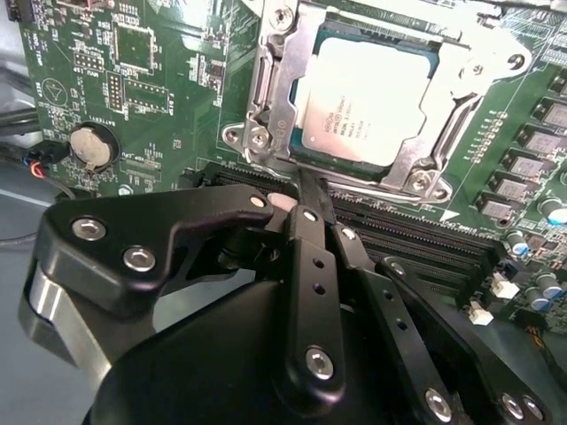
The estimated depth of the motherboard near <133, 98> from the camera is 155 mm.
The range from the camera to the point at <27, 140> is 193 mm.
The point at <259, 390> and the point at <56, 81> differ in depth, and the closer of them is the point at <259, 390>.
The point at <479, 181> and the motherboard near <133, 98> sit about 155 mm from each other.
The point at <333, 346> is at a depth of 68 mm.
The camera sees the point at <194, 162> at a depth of 168 mm.
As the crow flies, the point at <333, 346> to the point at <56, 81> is 166 mm.
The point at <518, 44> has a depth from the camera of 117 mm.
